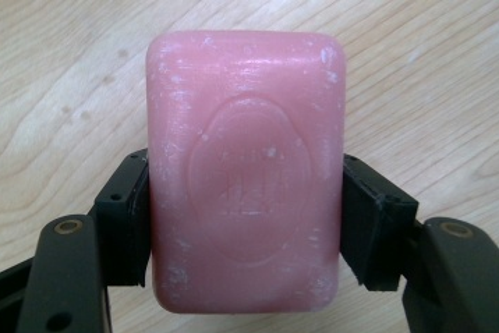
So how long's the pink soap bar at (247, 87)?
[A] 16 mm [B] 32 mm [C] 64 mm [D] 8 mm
[C]

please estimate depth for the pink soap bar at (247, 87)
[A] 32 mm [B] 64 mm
[B]

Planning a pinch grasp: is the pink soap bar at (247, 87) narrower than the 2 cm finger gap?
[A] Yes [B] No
[B]

